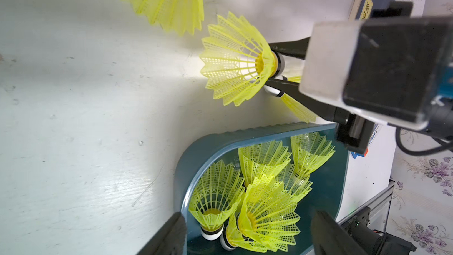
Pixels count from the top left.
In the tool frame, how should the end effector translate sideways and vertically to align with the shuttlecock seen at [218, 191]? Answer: left by 1.4 in; down by 2.9 in
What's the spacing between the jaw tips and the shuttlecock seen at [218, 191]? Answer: 4.6 in
